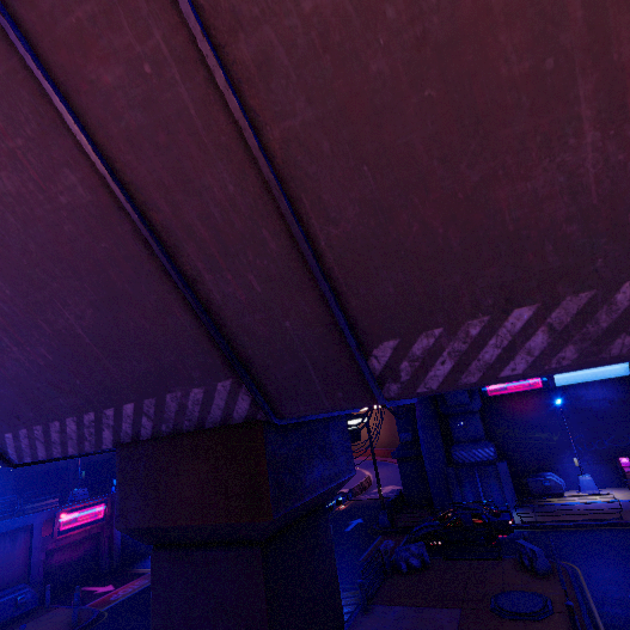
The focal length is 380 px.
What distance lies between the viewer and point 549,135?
8.65 feet

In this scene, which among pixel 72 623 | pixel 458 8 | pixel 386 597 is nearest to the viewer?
pixel 458 8

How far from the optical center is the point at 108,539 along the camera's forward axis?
27.2 metres

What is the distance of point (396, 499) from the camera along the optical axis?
3002 centimetres

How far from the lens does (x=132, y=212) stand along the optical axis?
3.57m

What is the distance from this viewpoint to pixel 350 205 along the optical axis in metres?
3.19

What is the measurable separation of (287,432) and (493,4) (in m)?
5.03

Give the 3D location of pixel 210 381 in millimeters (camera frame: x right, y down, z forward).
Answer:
(-1294, 816, 4794)

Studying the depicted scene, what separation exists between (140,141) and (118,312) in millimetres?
2057

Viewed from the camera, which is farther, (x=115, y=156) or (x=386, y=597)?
(x=386, y=597)

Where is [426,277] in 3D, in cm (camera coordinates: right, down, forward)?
(100, -34, 343)

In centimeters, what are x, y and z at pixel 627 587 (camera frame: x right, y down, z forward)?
(1146, 995, 1483)

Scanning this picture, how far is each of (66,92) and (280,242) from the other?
2194mm

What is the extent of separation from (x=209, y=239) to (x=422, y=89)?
87.8 inches

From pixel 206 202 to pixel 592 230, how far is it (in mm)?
3196

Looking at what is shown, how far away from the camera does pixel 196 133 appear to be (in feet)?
10.2

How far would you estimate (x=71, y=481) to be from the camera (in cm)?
3117

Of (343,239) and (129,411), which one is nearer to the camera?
(343,239)

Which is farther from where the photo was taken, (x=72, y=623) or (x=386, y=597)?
(x=72, y=623)

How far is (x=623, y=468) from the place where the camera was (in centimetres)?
2630

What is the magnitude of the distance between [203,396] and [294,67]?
12.7ft

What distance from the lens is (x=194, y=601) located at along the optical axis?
545cm

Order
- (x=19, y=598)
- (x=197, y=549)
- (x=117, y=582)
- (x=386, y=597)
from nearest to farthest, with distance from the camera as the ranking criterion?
(x=197, y=549)
(x=386, y=597)
(x=19, y=598)
(x=117, y=582)
